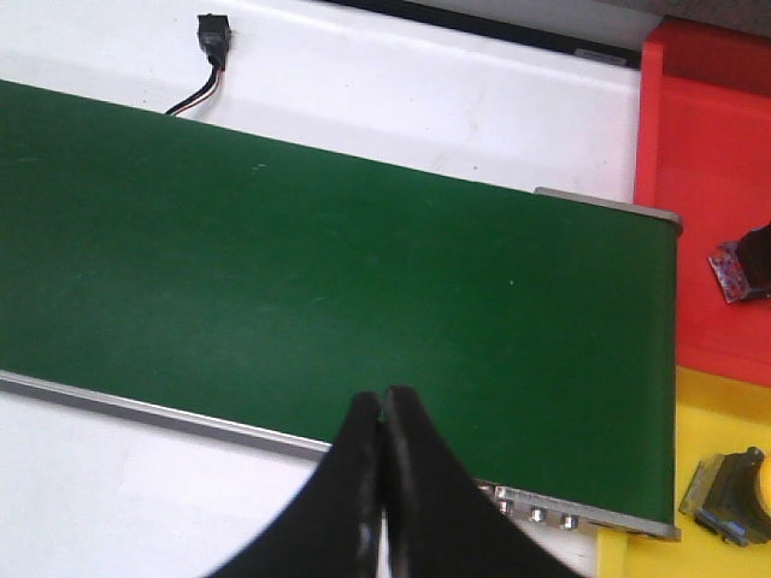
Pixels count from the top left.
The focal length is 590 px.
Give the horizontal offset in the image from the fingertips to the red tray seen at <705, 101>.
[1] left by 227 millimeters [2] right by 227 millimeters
[2] right by 227 millimeters
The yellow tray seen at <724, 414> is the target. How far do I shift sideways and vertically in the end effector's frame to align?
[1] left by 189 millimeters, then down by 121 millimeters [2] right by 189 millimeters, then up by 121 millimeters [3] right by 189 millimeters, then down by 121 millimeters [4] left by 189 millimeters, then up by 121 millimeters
[3] right by 189 millimeters, then down by 121 millimeters
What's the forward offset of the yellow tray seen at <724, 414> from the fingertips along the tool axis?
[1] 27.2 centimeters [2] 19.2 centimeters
[2] 19.2 centimeters
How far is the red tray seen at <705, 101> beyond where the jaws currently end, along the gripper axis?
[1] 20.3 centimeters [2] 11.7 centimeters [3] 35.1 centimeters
[3] 35.1 centimeters
